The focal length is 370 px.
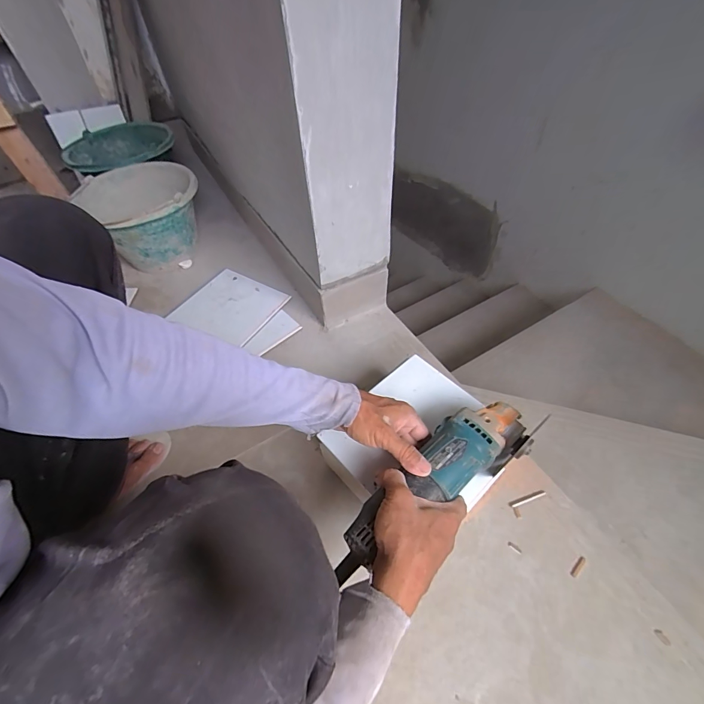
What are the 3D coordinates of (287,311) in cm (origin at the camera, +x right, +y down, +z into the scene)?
(-13.6, -8.6, 78.0)

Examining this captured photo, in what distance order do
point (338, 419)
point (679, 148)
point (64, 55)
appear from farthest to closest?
point (679, 148), point (64, 55), point (338, 419)

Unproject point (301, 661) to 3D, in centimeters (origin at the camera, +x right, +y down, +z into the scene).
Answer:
(-2.3, 13.9, 16.6)

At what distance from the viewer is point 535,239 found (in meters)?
1.497

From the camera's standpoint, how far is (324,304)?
704 mm

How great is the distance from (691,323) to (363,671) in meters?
1.784

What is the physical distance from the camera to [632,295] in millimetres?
1452

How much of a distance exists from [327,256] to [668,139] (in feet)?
3.686

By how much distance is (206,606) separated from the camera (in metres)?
0.148

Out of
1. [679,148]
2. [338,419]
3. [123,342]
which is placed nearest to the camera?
[123,342]

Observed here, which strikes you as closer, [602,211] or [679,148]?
[679,148]

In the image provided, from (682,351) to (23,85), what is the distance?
2.491m

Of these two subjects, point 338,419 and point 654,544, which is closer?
point 338,419

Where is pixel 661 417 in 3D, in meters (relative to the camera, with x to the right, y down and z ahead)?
(0.764, 0.162, 0.911)

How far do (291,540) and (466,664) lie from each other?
1.270 ft

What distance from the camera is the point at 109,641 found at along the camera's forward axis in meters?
0.142

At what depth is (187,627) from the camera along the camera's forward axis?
0.468 ft

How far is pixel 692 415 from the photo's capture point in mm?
893

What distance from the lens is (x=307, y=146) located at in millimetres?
476

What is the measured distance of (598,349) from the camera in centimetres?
105.1

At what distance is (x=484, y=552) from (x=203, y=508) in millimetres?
449

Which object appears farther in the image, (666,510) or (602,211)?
(602,211)

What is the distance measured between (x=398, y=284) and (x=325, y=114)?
1.739 metres
